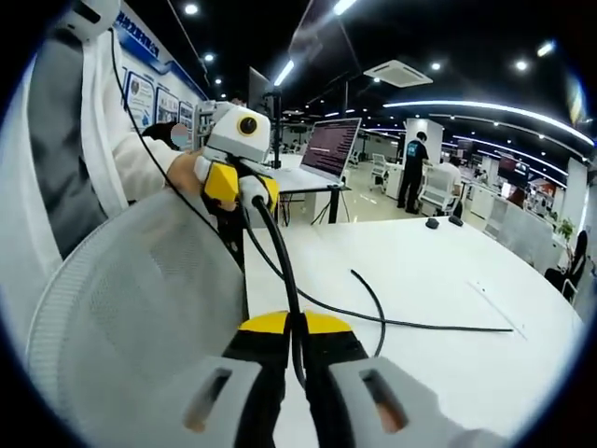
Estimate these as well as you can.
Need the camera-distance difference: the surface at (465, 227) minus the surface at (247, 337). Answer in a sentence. From the camera, the surface at (465, 227) is more distant than the surface at (247, 337) by 0.71 m.
